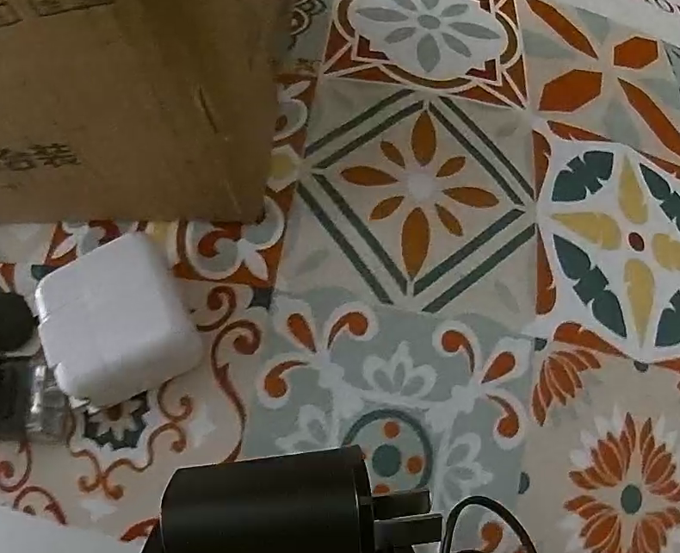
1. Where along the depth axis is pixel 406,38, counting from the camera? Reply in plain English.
Close to 22.6 cm.
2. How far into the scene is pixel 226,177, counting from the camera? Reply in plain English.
I'd estimate 15.3 cm.
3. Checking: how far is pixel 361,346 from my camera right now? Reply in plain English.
Maybe 17.0 cm.
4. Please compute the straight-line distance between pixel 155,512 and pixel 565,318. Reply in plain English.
Best guess: 15.4 cm.
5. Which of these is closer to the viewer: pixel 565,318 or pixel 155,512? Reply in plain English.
That would be pixel 155,512.
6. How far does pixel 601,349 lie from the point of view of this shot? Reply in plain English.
Roughly 17.3 cm.
